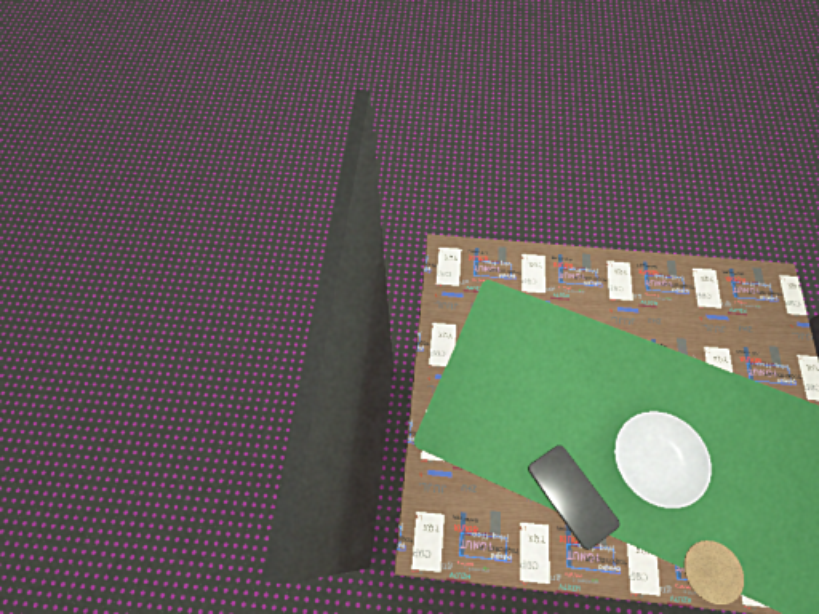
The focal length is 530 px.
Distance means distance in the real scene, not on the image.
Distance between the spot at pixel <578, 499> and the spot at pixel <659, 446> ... 172 mm
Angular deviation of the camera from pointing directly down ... 25°
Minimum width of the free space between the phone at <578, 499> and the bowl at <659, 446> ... 46 mm
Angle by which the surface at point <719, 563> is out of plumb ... 90°
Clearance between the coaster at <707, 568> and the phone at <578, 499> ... 106 mm
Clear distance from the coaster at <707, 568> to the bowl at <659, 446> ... 61 mm
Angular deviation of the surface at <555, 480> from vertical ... 90°
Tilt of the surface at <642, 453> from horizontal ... 0°
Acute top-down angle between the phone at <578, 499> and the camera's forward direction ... 32°
